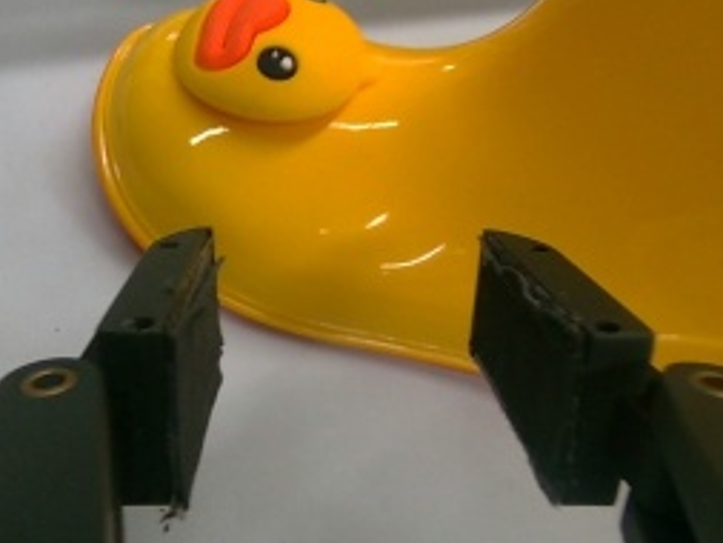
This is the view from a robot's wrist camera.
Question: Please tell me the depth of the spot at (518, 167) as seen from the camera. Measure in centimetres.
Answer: 18.0

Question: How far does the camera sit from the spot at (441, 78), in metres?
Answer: 0.187

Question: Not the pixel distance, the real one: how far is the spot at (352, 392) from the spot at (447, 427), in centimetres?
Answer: 2.8

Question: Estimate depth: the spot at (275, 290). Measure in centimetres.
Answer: 16.1

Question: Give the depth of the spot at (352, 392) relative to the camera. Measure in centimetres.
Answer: 16.1

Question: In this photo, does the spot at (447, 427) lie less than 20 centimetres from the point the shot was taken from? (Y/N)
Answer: Y.

